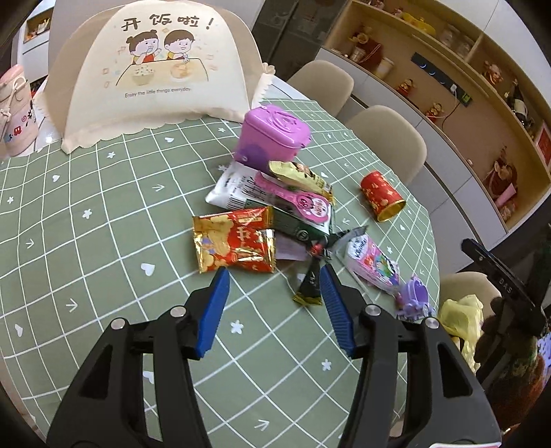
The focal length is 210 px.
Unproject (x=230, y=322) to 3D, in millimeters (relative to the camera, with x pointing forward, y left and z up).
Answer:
(186, 41, -100)

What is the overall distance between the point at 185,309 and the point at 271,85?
701 millimetres

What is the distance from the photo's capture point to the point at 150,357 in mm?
135

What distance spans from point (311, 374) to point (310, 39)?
174.8cm

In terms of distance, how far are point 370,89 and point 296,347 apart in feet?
4.397

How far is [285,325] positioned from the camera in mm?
204

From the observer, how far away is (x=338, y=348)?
0.206 m

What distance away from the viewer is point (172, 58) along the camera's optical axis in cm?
25.0

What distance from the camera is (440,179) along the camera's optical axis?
0.894 m

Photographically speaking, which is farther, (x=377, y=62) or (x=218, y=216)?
(x=377, y=62)

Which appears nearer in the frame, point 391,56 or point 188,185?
point 188,185

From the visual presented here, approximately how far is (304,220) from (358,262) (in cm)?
10.0

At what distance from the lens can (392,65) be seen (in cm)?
99.1

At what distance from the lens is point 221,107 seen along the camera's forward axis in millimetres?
348

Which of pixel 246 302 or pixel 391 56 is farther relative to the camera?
pixel 391 56

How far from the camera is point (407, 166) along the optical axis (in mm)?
782

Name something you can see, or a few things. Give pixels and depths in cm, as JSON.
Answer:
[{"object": "round bench", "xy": [103, 214], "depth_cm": 18.7}, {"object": "pink tissue pack", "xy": [374, 264], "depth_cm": 29.4}, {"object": "pink box", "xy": [274, 138], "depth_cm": 23.8}, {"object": "yellow wrapper", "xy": [300, 176], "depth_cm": 23.4}, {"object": "small dark sachet", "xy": [308, 288], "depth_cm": 21.9}, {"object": "big cream food cover", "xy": [155, 69], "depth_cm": 24.5}]

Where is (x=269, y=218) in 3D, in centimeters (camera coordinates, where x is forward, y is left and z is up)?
(23.8, 0.5, 0.2)
